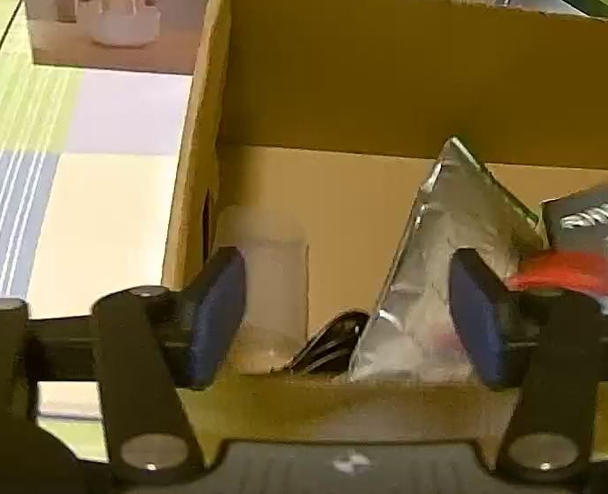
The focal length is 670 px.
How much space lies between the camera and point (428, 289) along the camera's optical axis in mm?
316

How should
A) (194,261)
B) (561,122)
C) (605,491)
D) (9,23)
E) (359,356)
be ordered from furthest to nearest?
1. (9,23)
2. (561,122)
3. (359,356)
4. (194,261)
5. (605,491)

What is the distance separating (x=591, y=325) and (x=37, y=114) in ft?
1.30

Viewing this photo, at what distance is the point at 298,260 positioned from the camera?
374 millimetres

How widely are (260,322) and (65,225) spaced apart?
12.7 cm

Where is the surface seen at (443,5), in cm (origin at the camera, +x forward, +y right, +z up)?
(32.6, 7.3, 12.5)

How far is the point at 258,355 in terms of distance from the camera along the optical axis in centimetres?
33.5

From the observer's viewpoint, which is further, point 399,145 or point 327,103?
point 399,145

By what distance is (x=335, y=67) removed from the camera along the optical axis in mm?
362

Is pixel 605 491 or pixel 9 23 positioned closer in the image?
pixel 605 491

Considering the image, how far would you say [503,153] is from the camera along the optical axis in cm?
42.6

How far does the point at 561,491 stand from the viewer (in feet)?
0.19

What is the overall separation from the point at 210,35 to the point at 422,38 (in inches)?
4.91

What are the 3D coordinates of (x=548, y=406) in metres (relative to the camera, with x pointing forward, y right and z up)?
(0.073, 0.028, -0.020)

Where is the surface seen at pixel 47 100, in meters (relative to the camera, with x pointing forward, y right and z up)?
(0.419, -0.175, 0.092)

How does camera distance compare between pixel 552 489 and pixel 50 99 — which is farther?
pixel 50 99

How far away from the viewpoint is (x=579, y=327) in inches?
3.63

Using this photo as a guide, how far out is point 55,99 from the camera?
42.0 cm

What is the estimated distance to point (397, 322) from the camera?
0.993 ft

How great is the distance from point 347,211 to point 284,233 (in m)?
0.04

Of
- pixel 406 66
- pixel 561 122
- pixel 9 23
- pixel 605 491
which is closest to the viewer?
pixel 605 491

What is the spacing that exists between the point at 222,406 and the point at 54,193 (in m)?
0.22

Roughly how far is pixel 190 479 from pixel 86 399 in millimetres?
273
